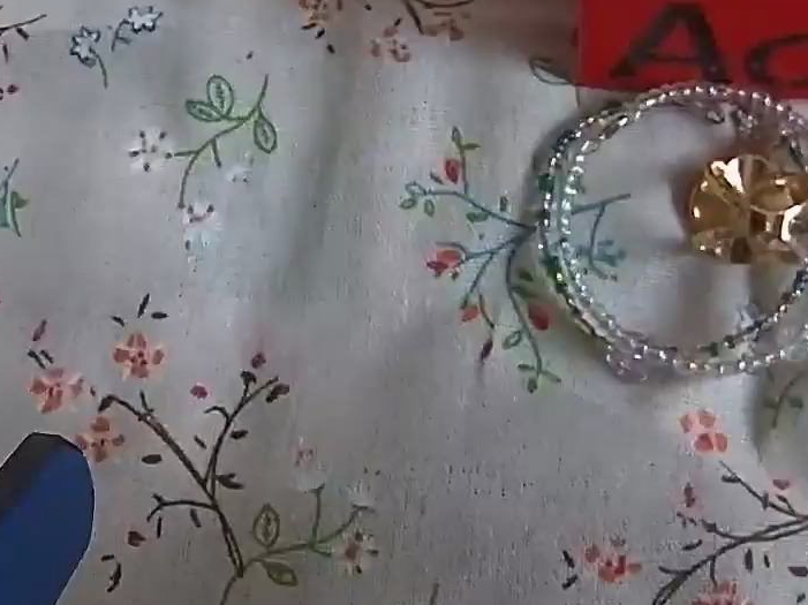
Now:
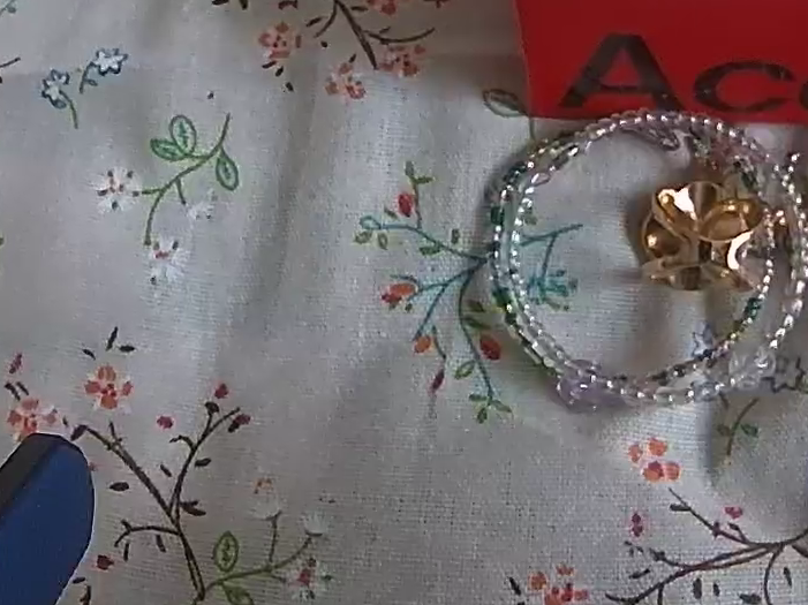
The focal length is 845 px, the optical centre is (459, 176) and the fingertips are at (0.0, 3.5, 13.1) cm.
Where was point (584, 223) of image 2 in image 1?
[633, 193]
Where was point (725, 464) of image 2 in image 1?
[772, 436]
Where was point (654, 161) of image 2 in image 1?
[700, 134]
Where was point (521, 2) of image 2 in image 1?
out of view
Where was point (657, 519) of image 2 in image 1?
[709, 490]
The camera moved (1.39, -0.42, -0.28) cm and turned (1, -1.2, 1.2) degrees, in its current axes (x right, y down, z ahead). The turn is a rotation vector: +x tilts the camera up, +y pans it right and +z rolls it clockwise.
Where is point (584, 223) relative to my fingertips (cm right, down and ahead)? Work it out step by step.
Same point in image 1: (633, 193)
Lens distortion: small
Corrected for the turn = (633, 193) rotated by (-1, 1.2, -1.2) degrees = (652, 204)
Shift in x = 652 − 584 = 68 px
Pixels from centre = 652 − 459 = 193 px
Depth = (focal length × move right − pixels from centre × move ahead) / shift = (845 × 1.39 − 193 × (-0.28)) / 68 = (1174.55 − (-54.04)) / 68 = 1228.59 / 68 = 18.1 cm
Right of the camera = (x − centre x) × depth / focal length = (584 − 459) × 18.1 / 845 = 2.7 cm
Down from the camera = (y − centre y) × depth / focal length = (223 − 176) × 18.1 / 845 = 1.0 cm
From the fingertips = (right, down, depth) − fingertips = (2.7, 1.0, 18.1) − (0.0, 3.5, 13.1) = (2.7, -2.5, 5.0) cm
If I closed now, would that point be between the fingertips? no
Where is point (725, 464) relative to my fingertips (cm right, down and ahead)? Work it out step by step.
Same point in image 1: (772, 436)
Lens distortion: too large to triangulate
Depth by eye ≈ 15.4 cm
Right of the camera ≈ 5.3 cm
Down from the camera ≈ 5.7 cm
From the fingertips = (right, down, depth) − fingertips = (5.3, 5.7, 15.4) − (0.0, 3.5, 13.1) = (5.3, 2.2, 2.3) cm
If I closed now, would that point be between the fingertips? no
